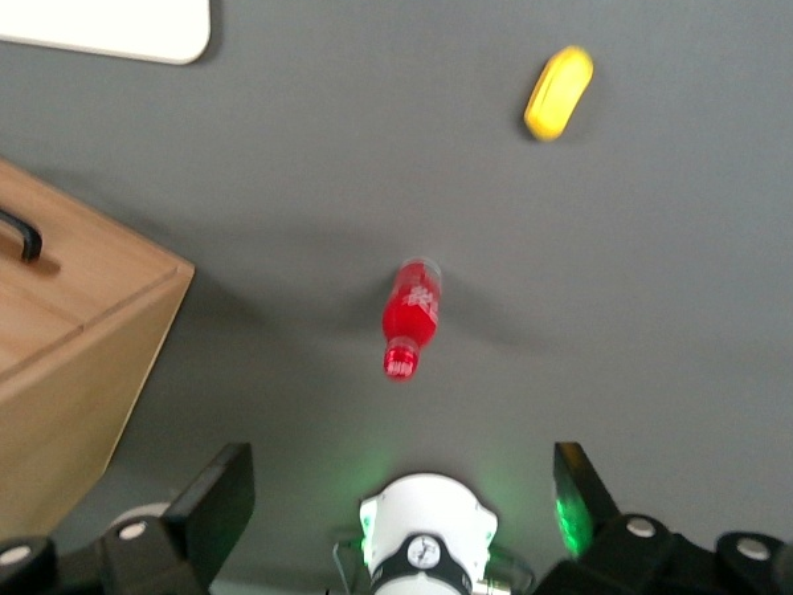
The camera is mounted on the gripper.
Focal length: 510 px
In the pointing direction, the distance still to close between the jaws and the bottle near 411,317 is 30.1 centimetres.
